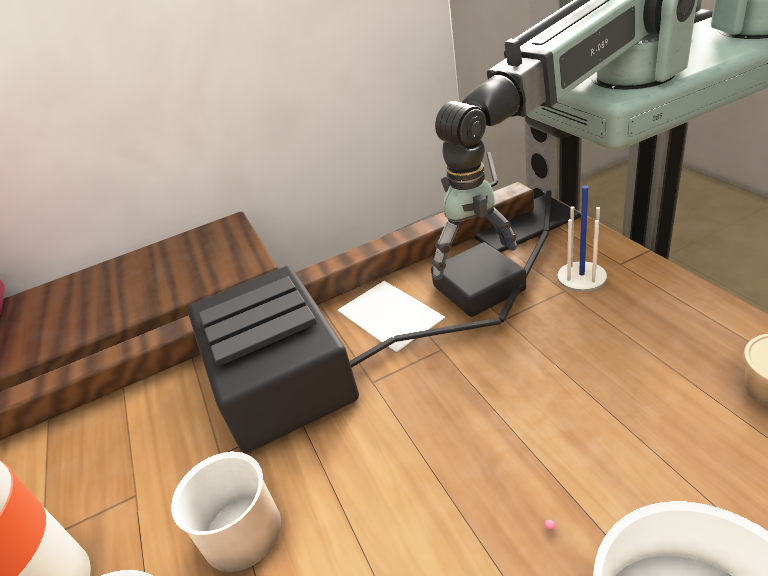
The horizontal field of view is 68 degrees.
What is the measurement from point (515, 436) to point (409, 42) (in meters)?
1.212

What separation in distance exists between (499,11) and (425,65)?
72.6 cm

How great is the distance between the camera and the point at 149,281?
131.6cm

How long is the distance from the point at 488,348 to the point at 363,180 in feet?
3.097

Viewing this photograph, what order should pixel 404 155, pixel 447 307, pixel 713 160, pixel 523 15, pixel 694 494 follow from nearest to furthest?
pixel 694 494, pixel 447 307, pixel 404 155, pixel 523 15, pixel 713 160

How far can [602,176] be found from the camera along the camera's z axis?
9.087ft

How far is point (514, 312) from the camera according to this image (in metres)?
1.008

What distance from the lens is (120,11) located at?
1.277 m

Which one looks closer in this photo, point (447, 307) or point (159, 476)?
point (159, 476)

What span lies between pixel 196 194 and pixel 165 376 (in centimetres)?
67.2

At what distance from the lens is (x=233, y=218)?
149.8cm

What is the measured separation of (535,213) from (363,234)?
0.732 meters

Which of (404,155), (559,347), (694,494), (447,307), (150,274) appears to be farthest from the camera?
(404,155)

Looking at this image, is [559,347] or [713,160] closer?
[559,347]

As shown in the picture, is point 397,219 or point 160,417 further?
point 397,219

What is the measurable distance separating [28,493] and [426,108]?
56.18 inches

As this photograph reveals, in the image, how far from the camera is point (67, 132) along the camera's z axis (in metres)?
1.347

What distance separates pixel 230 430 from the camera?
0.822 meters

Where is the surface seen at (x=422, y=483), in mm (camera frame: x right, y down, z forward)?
(52, 264, 766)

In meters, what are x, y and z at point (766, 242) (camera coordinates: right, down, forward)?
(1.455, -0.173, 2.158)

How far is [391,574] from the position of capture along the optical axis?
0.676 meters

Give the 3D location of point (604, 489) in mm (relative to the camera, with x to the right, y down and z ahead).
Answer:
(277, 253, 714)

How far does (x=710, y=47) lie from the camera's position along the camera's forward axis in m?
1.139
